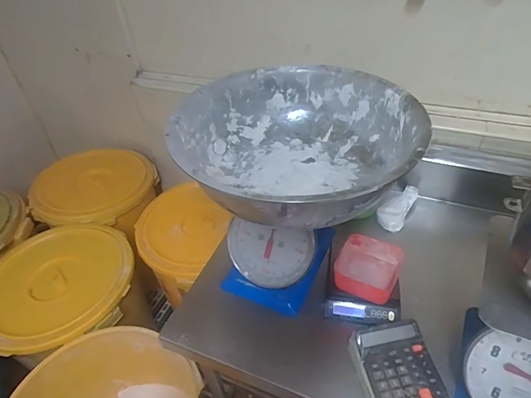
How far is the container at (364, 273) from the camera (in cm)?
82.0
